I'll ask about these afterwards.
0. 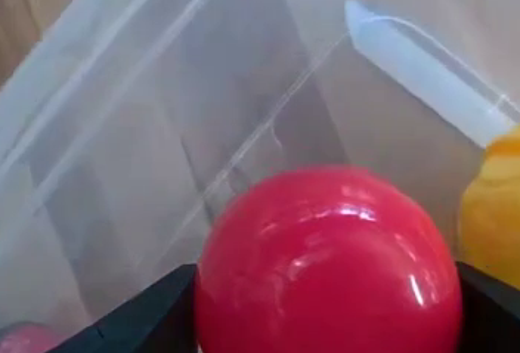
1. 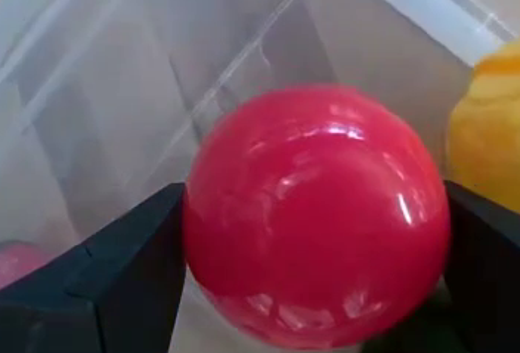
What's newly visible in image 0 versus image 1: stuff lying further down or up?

Up.

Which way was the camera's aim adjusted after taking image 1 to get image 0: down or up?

Up.

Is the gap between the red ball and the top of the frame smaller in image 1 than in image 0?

Yes.

